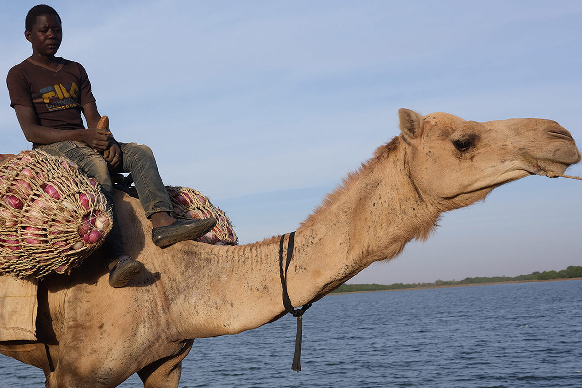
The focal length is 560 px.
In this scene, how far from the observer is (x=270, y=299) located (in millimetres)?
4141

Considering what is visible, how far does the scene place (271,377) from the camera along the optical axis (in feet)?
127

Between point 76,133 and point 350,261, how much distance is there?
263cm

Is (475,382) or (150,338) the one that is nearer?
(150,338)

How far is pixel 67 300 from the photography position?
444 centimetres

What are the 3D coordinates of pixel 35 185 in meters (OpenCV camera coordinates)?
(-1.81, -0.06, 3.99)

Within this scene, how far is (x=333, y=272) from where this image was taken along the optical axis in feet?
13.2

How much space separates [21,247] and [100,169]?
94 cm

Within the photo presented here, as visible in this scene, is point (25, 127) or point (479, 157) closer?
point (479, 157)

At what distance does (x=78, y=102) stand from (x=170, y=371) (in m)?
2.68

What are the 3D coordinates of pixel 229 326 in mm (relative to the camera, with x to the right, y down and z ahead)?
(-461, 990, 4211)

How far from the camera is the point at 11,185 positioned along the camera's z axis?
13.2 feet

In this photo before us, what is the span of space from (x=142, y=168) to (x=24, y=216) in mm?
1178

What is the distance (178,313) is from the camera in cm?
444

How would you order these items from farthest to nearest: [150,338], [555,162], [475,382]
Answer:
[475,382]
[150,338]
[555,162]

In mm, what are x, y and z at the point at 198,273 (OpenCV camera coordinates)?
(-737, 633, 4477)

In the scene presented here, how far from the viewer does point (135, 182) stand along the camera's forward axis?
4.86 m

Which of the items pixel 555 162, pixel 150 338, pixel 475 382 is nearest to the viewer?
pixel 555 162

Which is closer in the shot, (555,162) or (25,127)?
(555,162)

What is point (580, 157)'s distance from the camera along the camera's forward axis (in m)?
3.65

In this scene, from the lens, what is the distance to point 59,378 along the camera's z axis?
4.32m

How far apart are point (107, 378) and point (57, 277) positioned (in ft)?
3.08

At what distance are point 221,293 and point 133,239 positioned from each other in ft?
3.05
